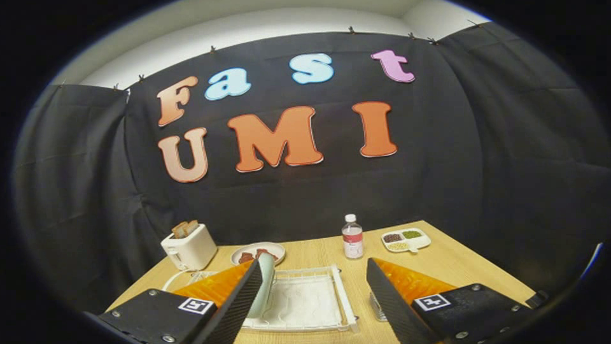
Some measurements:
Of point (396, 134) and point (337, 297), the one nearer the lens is point (337, 297).
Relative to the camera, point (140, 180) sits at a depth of 86.1 cm.
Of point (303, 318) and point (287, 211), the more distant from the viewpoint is point (287, 211).
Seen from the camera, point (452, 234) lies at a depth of 76.7 cm.
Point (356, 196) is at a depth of 81.4 cm.
